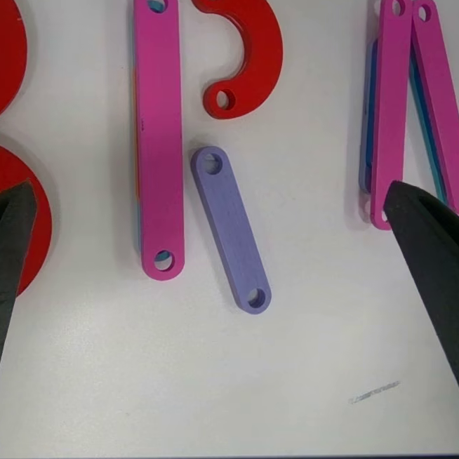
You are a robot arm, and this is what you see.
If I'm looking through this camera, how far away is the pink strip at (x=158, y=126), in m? Approximately 0.199 m.
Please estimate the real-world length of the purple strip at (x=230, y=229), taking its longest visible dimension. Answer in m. Approximately 0.088 m.
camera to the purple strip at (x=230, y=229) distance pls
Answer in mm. Approximately 220 mm.
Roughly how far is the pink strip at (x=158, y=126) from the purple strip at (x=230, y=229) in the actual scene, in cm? Approximately 6.1 cm.
